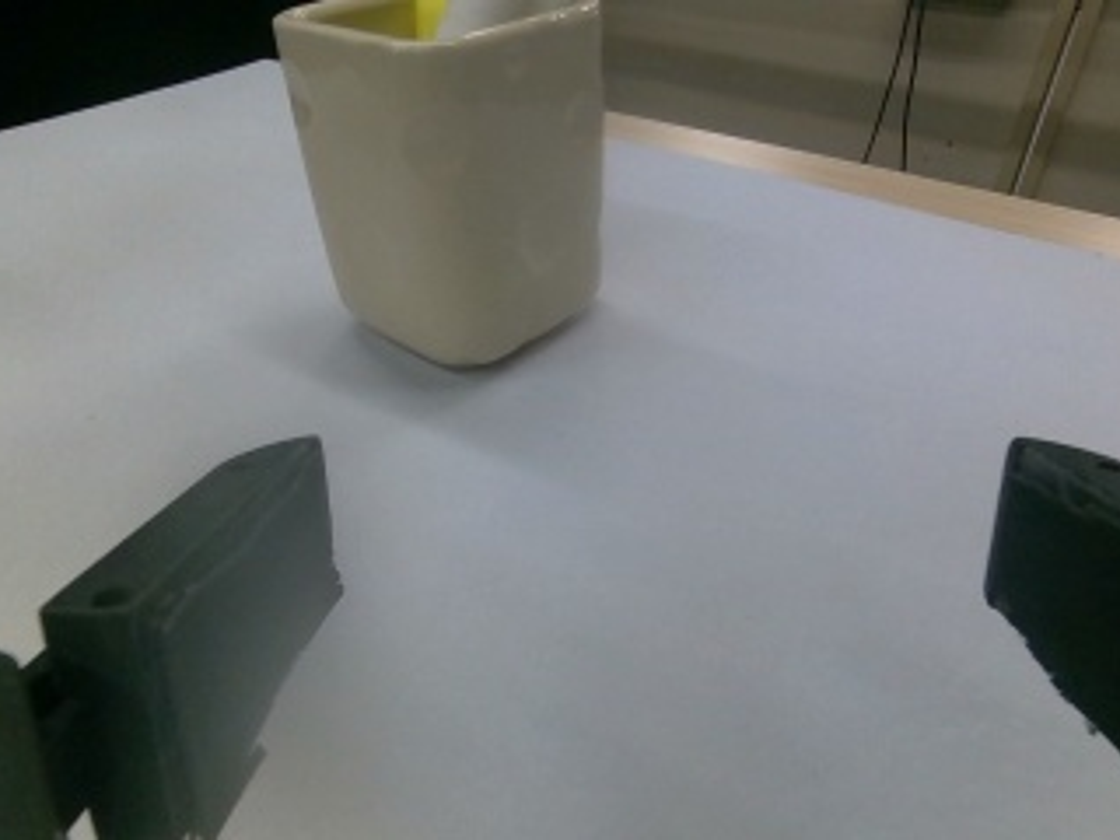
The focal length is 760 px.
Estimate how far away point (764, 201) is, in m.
0.373
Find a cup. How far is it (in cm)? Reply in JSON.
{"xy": [449, 124], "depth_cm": 20.5}
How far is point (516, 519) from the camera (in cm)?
21.1
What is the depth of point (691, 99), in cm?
151.6
